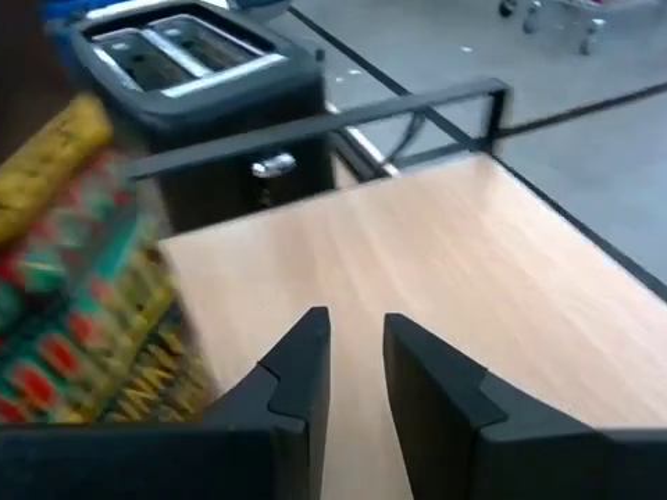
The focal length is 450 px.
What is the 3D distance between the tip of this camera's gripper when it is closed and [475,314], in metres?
0.044

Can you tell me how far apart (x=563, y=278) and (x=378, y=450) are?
82 millimetres

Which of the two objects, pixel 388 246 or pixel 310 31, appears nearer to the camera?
pixel 388 246

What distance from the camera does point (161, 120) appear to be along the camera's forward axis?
22.2 cm

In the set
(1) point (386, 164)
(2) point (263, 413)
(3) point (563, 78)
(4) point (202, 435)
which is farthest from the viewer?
(3) point (563, 78)

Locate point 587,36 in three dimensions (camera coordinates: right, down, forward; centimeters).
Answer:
(135.1, -113.7, 243.6)

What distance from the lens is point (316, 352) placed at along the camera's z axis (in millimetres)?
80

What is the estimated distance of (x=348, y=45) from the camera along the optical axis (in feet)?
8.971

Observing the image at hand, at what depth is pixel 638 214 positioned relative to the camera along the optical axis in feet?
4.898

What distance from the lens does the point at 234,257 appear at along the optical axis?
0.159m

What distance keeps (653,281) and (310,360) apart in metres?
1.518

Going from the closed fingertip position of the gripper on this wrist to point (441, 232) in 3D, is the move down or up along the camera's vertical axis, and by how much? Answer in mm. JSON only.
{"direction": "up", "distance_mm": 26}

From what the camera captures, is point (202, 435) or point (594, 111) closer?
point (202, 435)

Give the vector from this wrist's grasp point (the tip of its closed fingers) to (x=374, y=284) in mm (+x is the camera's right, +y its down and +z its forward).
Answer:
(7, -8, 37)

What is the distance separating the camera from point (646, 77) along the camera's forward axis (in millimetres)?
2195

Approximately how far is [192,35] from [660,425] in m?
0.350

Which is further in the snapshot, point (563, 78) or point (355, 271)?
point (563, 78)

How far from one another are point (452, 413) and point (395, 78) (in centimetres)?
248.8

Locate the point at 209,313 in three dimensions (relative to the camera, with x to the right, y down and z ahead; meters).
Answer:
(-0.040, 0.020, 0.142)

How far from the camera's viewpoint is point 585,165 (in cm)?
171.0

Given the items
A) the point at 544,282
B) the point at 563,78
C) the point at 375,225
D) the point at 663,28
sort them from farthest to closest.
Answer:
the point at 663,28 > the point at 563,78 > the point at 375,225 > the point at 544,282

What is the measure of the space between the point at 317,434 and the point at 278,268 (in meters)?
0.088

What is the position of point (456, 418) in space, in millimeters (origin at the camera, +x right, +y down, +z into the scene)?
(18, 24, 65)

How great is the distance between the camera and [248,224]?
17.2cm

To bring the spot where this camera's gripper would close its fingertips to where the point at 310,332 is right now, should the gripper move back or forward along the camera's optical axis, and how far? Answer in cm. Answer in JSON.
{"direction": "back", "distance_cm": 2.0}

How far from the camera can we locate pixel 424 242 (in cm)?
16.0

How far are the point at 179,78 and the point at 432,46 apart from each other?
8.818 feet
